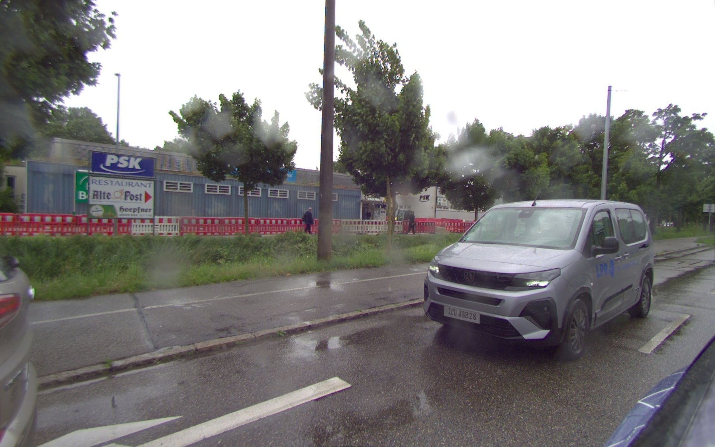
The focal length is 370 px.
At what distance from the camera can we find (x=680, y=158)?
3481 cm

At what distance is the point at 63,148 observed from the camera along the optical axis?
26.2m

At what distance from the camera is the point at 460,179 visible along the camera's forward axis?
2787cm

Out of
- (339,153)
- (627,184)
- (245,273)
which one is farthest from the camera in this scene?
(627,184)

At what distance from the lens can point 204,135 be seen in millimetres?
16678

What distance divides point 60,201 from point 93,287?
23.5 m

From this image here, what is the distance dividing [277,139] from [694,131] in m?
38.2

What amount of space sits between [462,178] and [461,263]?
82.6 ft

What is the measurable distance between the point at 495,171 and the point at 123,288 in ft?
47.9

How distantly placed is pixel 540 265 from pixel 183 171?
31444 mm

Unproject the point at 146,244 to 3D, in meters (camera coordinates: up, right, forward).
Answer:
(-0.87, -7.39, 13.22)

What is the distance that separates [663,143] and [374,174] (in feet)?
127

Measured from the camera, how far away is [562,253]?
4.07 metres

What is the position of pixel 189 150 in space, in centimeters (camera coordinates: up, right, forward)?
(284, -697, 1577)

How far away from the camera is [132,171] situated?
14.0m

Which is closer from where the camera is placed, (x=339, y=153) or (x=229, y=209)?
(x=339, y=153)

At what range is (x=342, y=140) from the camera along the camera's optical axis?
1133cm

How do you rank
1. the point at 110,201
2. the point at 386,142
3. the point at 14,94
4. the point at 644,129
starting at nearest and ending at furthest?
the point at 14,94, the point at 386,142, the point at 110,201, the point at 644,129

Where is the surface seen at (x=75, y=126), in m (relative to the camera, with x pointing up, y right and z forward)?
(11.84, -36.84, 49.05)

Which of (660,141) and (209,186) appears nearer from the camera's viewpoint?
(209,186)

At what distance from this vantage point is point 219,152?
15405 millimetres

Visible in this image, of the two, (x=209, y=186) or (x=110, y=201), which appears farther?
(x=209, y=186)

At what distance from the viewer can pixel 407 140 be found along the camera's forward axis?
11754 mm
